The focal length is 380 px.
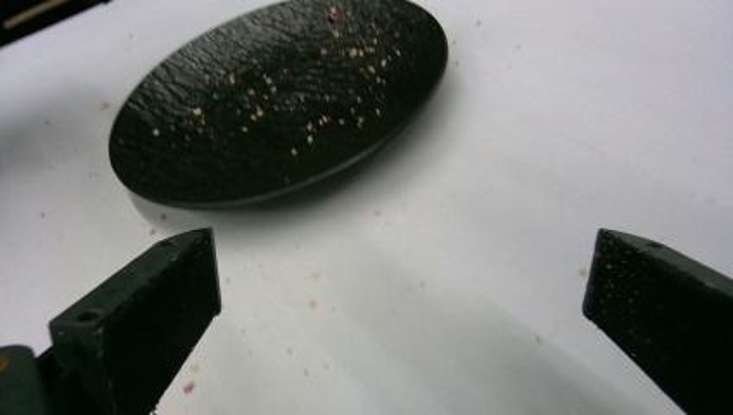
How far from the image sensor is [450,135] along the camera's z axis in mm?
195

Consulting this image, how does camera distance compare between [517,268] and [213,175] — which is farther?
[213,175]

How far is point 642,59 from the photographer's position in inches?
7.85

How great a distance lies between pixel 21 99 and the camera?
0.343 meters

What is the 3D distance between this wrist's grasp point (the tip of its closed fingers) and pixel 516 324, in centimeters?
5.7

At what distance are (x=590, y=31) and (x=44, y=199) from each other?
0.355 m

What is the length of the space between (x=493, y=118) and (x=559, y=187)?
0.054 metres

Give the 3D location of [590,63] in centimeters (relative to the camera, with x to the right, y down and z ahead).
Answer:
(12.6, -8.1, 20.7)

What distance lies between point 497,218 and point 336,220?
0.235 ft

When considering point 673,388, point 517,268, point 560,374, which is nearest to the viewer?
point 673,388

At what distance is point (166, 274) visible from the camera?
71mm

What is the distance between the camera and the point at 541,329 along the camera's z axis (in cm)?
12.7

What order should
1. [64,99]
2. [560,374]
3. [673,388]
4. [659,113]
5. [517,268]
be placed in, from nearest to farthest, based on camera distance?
[673,388], [560,374], [517,268], [659,113], [64,99]

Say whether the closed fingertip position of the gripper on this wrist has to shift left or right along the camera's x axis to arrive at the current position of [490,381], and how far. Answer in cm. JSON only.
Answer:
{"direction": "right", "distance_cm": 3.2}

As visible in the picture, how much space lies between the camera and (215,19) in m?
0.363

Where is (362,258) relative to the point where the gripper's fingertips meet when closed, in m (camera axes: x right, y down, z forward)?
(-0.010, 0.013, 0.048)

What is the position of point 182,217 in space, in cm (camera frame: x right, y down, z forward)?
(-9.8, 0.5, 20.0)

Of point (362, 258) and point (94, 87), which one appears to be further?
point (94, 87)

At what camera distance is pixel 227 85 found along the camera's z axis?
0.258m

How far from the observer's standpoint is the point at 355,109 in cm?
20.7

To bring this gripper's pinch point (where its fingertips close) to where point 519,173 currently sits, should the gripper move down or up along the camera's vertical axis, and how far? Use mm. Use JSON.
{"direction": "up", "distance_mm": 24}

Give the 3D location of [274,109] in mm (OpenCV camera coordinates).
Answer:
(-55, -60, 229)

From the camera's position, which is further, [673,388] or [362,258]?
[362,258]

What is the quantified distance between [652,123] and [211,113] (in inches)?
9.54

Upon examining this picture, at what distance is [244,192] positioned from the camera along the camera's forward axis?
0.170 m

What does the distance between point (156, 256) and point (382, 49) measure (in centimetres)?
20.1

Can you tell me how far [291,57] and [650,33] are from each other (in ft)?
0.721
